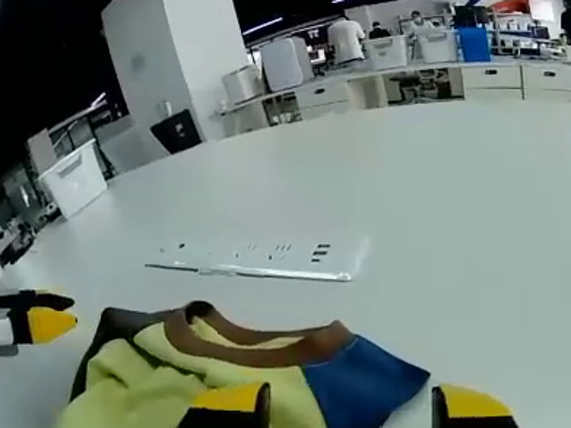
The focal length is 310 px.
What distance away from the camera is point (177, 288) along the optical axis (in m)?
0.313

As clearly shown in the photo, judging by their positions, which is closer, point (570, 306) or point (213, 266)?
point (570, 306)

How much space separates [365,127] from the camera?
0.615 m

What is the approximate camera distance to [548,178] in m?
0.256

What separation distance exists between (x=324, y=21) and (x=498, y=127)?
246.48 inches

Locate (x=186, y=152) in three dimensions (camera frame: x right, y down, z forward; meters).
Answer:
(-0.383, -0.235, 1.119)

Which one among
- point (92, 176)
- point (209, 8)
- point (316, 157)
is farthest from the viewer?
point (209, 8)

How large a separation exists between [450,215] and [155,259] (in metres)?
0.367

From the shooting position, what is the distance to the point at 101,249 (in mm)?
539

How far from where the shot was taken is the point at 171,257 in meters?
0.380

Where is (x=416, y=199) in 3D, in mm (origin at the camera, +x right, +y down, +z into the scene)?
(140, -17, 309)

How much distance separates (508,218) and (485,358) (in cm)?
15.4

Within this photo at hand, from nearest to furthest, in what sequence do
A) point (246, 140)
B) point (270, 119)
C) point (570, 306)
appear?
point (570, 306) < point (246, 140) < point (270, 119)

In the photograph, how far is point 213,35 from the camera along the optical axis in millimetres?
2665

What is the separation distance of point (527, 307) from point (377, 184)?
0.245 metres

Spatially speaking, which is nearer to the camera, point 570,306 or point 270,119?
point 570,306

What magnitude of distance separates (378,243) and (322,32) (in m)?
5.210

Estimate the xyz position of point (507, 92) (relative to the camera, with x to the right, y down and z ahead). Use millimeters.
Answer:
(1324, -813, 1448)

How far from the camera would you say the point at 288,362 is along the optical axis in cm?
16.2

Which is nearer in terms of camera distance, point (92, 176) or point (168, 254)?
point (168, 254)

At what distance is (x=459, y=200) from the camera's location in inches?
10.96

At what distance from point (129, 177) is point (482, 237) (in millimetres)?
1298

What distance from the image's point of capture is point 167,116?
2670 millimetres
